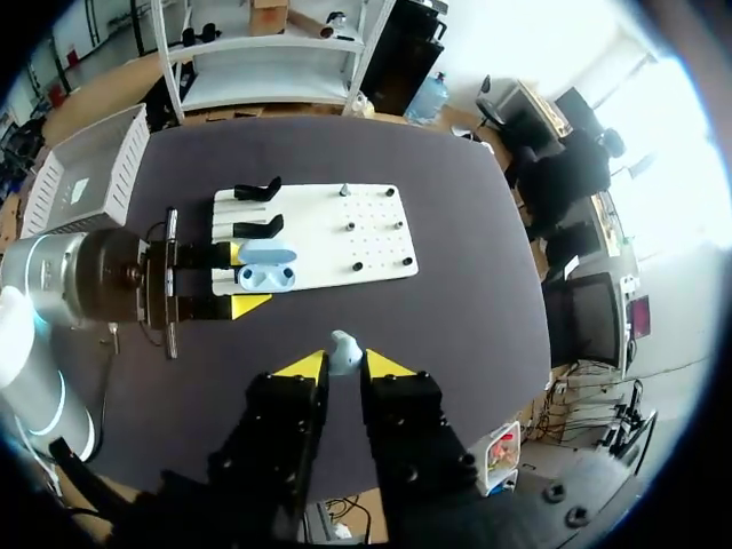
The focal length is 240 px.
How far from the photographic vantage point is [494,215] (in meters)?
0.47

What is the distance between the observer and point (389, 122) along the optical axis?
46.2 centimetres

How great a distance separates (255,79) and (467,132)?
1807mm

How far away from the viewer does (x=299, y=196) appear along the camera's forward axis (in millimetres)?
345

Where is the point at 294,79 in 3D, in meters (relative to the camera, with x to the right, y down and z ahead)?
(-0.387, -1.265, 1.235)

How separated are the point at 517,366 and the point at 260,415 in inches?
20.38

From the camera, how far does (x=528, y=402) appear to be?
0.37 metres

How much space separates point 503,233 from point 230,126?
2.007 feet

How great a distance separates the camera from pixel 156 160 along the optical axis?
0.984 feet

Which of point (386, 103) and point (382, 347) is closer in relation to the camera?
point (382, 347)

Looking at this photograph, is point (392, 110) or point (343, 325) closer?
point (343, 325)

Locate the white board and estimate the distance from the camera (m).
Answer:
[342, 235], 0.347 m

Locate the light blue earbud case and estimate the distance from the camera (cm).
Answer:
(267, 264), 18.7 cm

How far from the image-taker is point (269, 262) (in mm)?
186

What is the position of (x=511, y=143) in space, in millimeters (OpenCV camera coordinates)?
(1565, -1210, 1757)

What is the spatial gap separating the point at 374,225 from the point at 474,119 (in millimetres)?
2462

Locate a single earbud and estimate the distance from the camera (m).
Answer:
(342, 347), 0.101 m

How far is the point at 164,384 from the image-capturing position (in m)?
0.22

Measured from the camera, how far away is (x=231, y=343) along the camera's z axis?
27.1cm

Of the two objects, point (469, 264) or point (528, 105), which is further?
point (528, 105)
